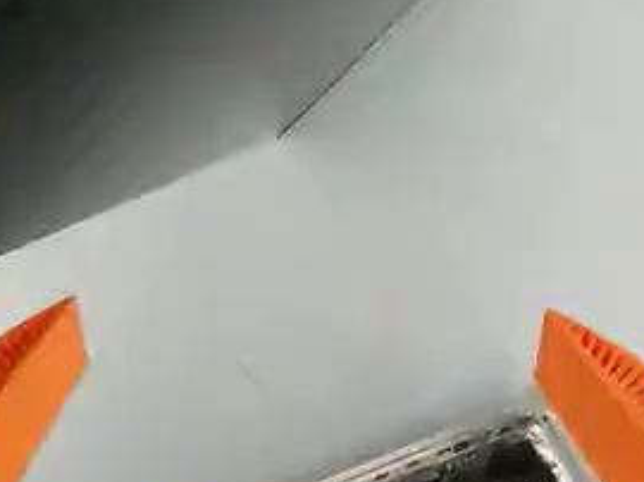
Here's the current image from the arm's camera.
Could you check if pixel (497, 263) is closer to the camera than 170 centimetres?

Yes

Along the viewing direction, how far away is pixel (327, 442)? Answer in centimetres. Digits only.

93.1

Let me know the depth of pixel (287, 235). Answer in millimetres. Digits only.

851

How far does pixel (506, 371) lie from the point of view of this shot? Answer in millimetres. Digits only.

884

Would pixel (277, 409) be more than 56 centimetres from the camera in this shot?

Yes

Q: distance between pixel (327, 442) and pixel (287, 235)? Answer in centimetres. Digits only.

34.3

